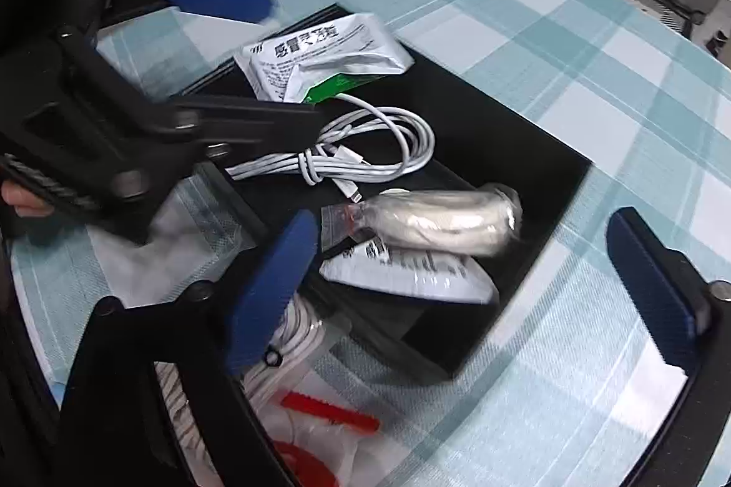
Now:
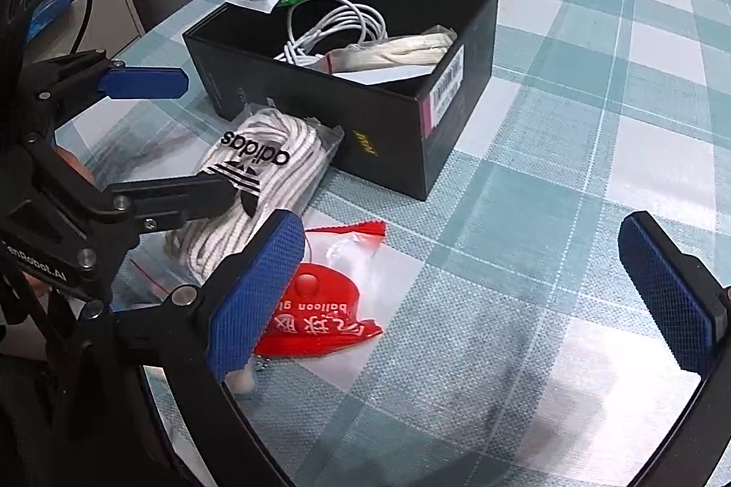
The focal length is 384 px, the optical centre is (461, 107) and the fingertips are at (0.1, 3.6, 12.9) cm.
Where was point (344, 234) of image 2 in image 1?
[333, 424]
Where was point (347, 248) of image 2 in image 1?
[332, 437]
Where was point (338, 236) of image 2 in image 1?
[325, 423]
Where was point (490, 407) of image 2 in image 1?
out of view
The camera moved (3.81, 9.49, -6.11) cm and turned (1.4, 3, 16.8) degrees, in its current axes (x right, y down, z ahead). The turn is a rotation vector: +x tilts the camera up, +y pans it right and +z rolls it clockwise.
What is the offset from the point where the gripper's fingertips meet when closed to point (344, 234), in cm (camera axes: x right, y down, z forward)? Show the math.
Match in image 1: (333, 424)
Lens distortion: too large to triangulate
Depth by eye ≈ 17.7 cm
Right of the camera ≈ -5.8 cm
Down from the camera ≈ 6.3 cm
From the fingertips = (right, down, depth) − fingertips = (-5.8, 6.3, 17.7) − (0.1, 3.6, 12.9) = (-5.9, 2.7, 4.8) cm
Between the fingers? no
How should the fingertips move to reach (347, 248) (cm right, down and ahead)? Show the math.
Match in image 1: (332, 437)
Lens distortion: too large to triangulate
Depth by eye ≈ 17.0 cm
Right of the camera ≈ -5.5 cm
Down from the camera ≈ 6.8 cm
From the fingertips = (right, down, depth) − fingertips = (-5.5, 6.8, 17.0) − (0.1, 3.6, 12.9) = (-5.6, 3.2, 4.1) cm
Between the fingers? no
